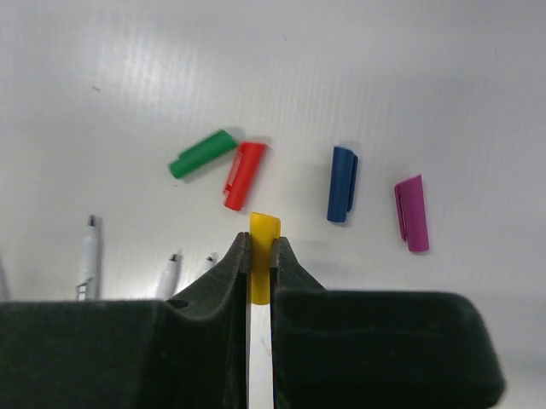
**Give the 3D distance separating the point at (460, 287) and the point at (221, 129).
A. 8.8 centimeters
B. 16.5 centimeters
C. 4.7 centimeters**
B.

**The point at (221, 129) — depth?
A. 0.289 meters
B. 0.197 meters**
B.

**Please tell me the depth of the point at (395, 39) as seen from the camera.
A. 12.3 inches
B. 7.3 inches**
B.

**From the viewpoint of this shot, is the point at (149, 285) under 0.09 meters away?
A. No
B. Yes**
A.

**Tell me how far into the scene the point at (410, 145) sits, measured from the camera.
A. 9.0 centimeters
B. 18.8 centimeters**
B.

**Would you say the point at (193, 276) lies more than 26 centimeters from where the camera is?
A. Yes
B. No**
B.

